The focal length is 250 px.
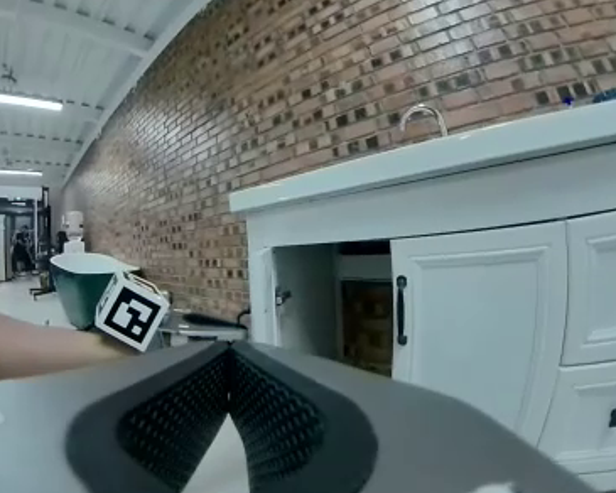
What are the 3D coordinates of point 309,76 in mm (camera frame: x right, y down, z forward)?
(44, -743, 1008)

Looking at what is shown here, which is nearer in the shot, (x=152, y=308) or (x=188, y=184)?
(x=152, y=308)

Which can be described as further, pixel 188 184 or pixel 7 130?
pixel 7 130

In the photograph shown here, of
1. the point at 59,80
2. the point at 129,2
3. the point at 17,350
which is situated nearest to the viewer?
the point at 17,350

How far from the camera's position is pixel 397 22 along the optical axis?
2.594 feet

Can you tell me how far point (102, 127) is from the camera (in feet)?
8.30

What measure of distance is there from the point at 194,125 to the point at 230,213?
0.71m

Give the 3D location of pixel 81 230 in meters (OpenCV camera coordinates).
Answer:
(-3.317, -0.167, 2.817)

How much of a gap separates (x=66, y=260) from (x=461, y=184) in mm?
3027

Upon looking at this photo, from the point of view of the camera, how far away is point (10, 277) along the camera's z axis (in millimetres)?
2833

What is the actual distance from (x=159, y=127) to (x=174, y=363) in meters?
2.20

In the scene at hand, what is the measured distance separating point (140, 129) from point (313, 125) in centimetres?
186.7

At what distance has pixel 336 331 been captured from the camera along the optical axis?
1.01 m

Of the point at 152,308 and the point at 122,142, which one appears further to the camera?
the point at 122,142

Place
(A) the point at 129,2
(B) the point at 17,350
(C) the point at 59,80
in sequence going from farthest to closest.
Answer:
(C) the point at 59,80 → (A) the point at 129,2 → (B) the point at 17,350

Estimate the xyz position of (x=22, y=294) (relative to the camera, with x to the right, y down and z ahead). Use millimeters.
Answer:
(-4353, 950, 2409)

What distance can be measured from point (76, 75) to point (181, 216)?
254.5cm

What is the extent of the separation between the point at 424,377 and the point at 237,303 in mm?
1069

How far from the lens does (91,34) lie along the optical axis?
1.27 meters

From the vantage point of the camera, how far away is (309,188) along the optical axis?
493 millimetres

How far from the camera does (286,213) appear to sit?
57.4 centimetres

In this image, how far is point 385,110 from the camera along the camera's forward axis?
0.88 meters

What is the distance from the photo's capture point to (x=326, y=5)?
907 mm
